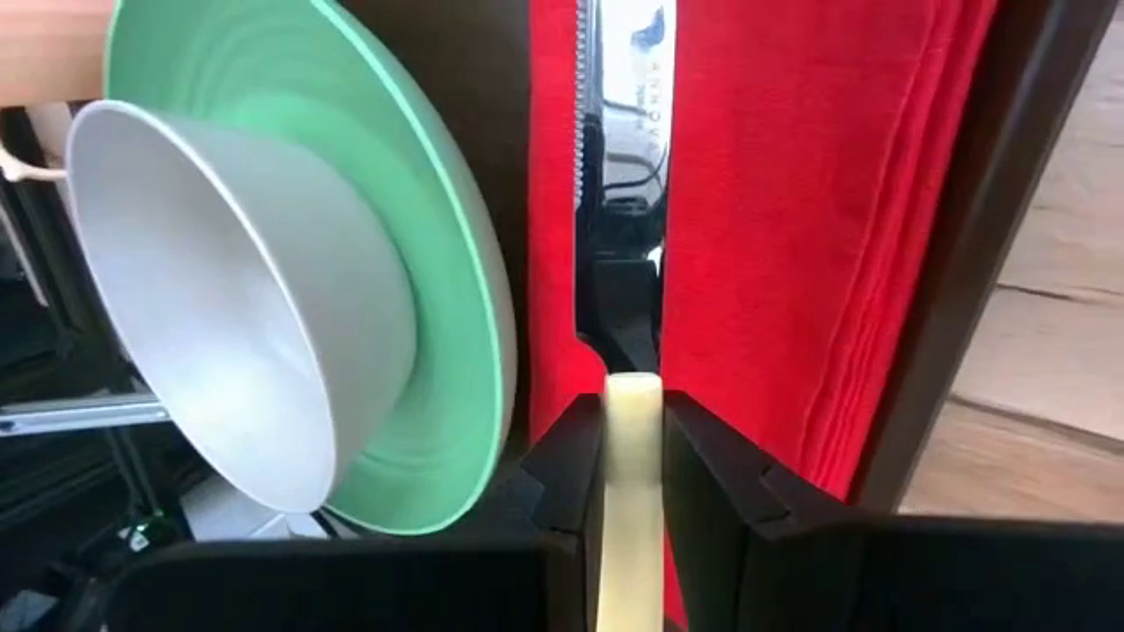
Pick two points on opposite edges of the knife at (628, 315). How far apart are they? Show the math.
Actual size: about 1.5 cm
Endpoints: (576, 314), (661, 316)
Size in the image = sqrt((661 - 576)^2 + (316 - 314)^2) = 85 px
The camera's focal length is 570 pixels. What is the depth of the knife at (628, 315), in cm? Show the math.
Depth = focal length * actual size / size in the image = 570 * 1.5 / 85 = 10.1 cm
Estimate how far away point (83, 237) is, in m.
0.25
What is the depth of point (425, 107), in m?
0.17
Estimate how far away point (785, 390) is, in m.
0.17
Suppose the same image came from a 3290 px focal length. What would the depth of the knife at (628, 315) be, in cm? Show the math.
Depth = focal length * actual size / size in the image = 3290 * 1.5 / 85 = 58.1 cm
